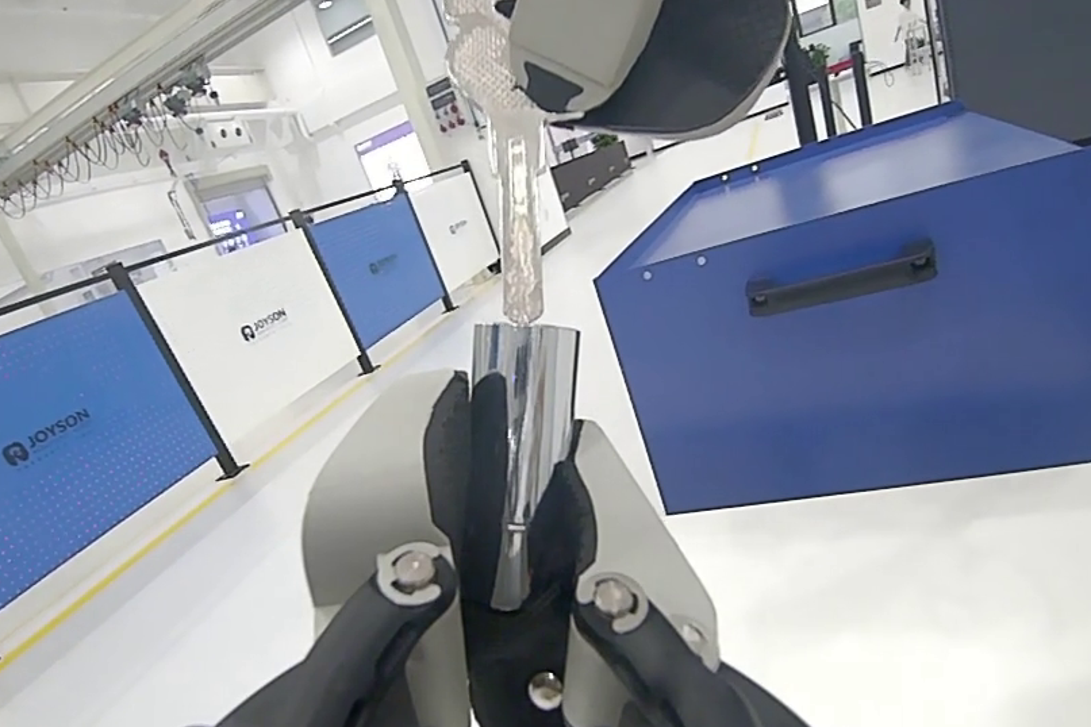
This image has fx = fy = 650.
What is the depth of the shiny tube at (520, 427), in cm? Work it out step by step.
True span ≈ 4.8 cm
Edge pixels: (510, 608), (527, 324)
Apparent span = √((527 − 510)² + (608 − 324)²) = 285 px
Depth = focal length × true span ÷ apparent span = 650 × 4.8 ÷ 285 = 10.9 cm
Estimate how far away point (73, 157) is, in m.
5.22
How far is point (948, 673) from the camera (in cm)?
35.3
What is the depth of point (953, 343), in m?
0.51
